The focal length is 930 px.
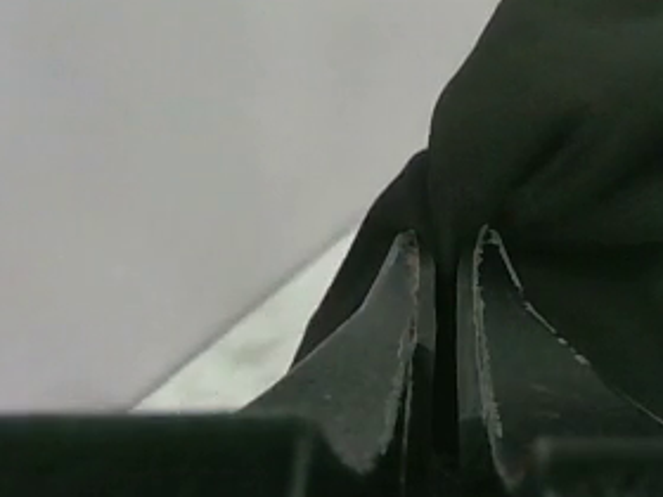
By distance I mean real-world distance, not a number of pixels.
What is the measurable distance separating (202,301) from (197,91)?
0.186 m

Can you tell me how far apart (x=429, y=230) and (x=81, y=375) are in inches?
21.90

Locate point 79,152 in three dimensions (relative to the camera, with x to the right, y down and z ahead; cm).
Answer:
(-13.9, -5.5, 53.7)

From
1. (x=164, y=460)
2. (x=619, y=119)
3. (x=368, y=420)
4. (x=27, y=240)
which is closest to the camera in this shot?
(x=164, y=460)

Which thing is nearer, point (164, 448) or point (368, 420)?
point (164, 448)

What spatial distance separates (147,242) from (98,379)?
0.121 m

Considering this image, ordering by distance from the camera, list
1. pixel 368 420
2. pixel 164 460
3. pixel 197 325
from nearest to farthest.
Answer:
pixel 164 460, pixel 368 420, pixel 197 325

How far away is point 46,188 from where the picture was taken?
54.1 cm

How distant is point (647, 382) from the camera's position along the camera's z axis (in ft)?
0.530

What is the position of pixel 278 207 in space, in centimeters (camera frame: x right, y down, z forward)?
(-3.6, -3.0, 66.5)

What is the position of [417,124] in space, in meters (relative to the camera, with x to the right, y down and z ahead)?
(0.065, -0.093, 0.690)

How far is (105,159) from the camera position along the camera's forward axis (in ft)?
1.802

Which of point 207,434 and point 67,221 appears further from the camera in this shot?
point 67,221

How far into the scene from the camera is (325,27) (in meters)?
0.574

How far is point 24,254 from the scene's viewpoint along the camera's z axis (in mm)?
566

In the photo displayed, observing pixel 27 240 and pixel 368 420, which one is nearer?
pixel 368 420

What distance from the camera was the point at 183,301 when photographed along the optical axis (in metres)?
0.674

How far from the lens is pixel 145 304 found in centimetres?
65.5

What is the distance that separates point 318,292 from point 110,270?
16.4 cm

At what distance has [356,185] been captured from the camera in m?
0.700

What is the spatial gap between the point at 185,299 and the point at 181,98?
176mm

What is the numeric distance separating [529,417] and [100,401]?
0.650 meters

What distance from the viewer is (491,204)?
0.145m
